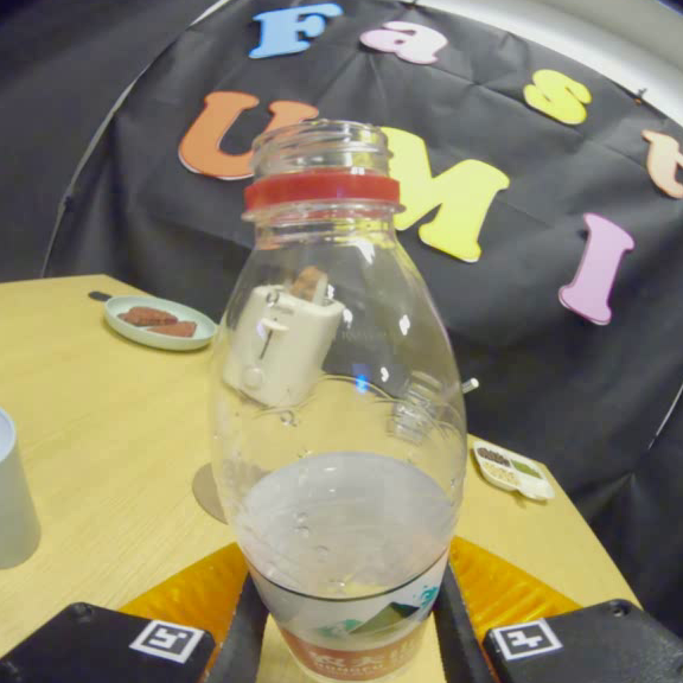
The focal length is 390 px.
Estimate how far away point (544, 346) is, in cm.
76.8
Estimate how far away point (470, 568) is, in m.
0.11
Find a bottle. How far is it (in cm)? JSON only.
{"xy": [339, 440], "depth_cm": 7.5}
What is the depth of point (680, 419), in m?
0.73
